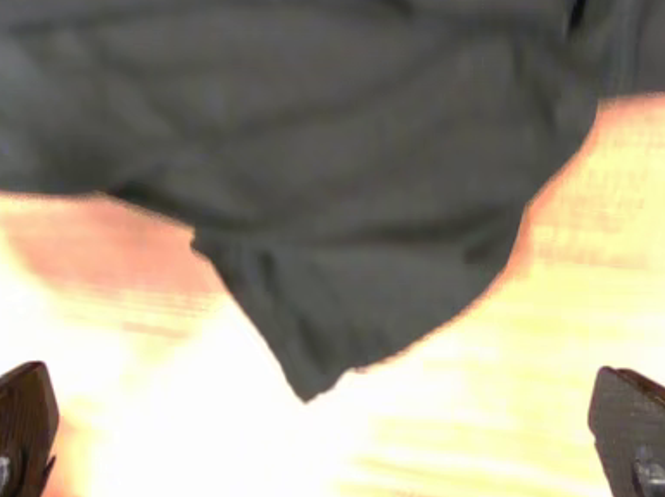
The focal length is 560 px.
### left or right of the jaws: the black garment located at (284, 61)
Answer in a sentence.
Relative to the gripper, the black garment located at (284, 61) is on the left.

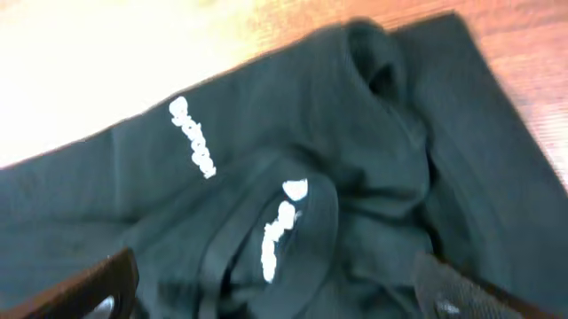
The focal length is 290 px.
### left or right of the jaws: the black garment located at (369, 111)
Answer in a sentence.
Relative to the gripper, the black garment located at (369, 111) is on the right.

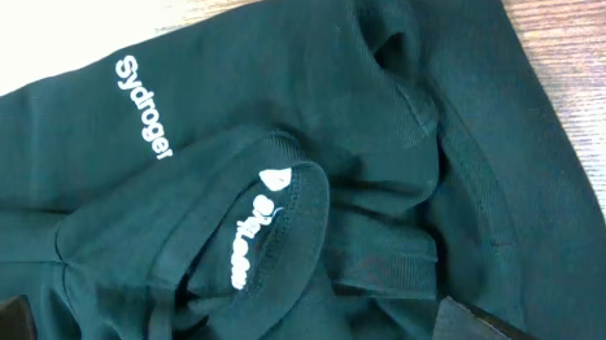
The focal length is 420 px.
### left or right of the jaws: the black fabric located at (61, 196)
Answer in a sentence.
Relative to the gripper, the black fabric located at (61, 196) is on the left.

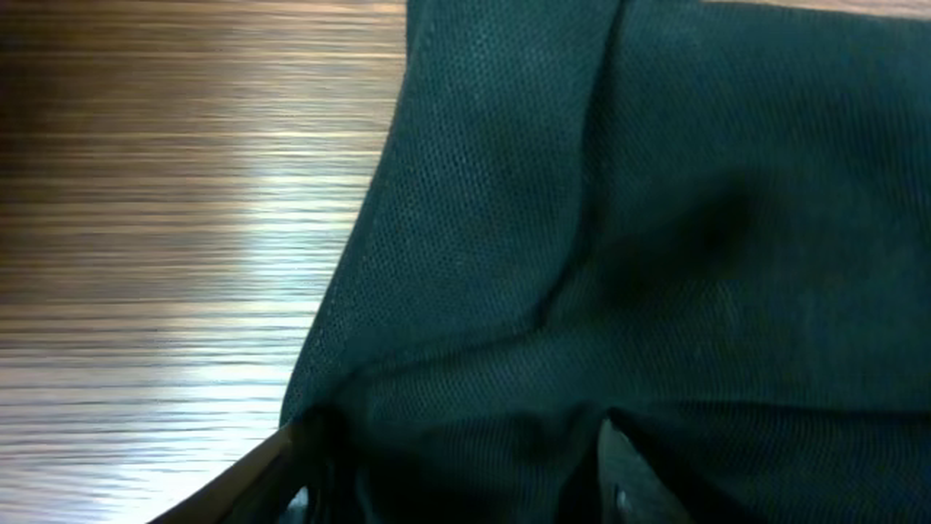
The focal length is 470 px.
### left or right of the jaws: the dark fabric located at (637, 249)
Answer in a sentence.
Relative to the gripper, the dark fabric located at (637, 249) is on the right.

